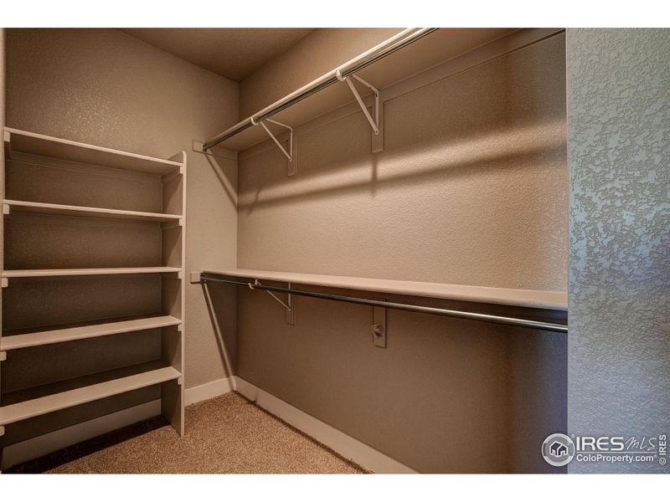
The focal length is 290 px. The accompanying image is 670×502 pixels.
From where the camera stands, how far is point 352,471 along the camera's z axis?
152 centimetres

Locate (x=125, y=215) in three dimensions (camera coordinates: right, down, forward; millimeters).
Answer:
(-1230, -209, 1712)

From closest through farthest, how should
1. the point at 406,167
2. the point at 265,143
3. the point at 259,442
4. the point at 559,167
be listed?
the point at 559,167, the point at 406,167, the point at 259,442, the point at 265,143

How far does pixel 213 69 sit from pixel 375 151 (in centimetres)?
172

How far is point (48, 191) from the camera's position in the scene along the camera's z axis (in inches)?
65.7

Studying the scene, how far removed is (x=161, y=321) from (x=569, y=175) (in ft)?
6.74

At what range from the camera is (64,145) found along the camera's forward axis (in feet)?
4.89

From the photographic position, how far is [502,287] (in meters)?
1.12

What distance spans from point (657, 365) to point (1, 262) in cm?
216

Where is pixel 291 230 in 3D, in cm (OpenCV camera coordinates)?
(-29, -14, 200)

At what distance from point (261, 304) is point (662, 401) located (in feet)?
6.78

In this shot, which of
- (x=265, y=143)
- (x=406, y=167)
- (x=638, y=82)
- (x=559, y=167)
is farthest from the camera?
(x=265, y=143)

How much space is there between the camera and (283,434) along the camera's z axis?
1850 mm

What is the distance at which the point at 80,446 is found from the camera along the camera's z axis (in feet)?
5.67

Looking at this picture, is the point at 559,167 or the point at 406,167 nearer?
the point at 559,167

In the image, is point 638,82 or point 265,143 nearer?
point 638,82

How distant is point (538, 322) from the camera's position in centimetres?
83

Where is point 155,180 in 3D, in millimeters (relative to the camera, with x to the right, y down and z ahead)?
(-1272, -501, 2068)

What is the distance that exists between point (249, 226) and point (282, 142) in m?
0.72

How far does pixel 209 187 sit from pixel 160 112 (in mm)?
602

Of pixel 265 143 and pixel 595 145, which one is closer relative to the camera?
pixel 595 145

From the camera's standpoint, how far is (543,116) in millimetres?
1030

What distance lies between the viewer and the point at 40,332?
1.53 meters
